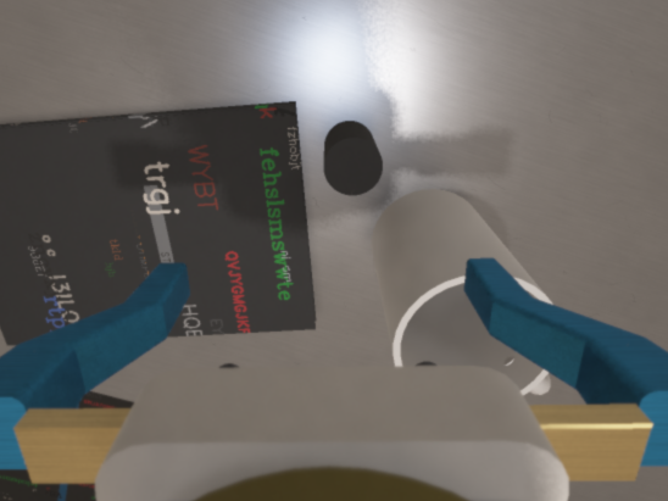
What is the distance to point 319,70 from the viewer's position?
255mm

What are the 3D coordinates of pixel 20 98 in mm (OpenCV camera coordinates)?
(-177, -86, 259)

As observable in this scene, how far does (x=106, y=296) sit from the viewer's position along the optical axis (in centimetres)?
30.1

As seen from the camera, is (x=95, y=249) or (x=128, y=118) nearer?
(x=128, y=118)

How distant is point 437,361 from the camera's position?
0.242 metres

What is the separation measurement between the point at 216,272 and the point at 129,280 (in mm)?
56

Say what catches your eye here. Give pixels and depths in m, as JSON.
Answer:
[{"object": "mug", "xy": [432, 262], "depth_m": 0.206}, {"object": "book", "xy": [133, 211], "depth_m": 0.277}, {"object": "cylinder", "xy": [351, 159], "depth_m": 0.228}]

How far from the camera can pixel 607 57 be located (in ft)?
0.839

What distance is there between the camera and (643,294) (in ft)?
1.041

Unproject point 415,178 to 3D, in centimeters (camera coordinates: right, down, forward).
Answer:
(4.8, -4.3, 28.2)

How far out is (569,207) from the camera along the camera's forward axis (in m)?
0.291

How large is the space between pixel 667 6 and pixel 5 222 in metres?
0.384

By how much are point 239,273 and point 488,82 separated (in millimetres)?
181

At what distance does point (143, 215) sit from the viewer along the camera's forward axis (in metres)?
0.278

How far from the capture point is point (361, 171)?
23.1cm

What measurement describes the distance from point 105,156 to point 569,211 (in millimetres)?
275
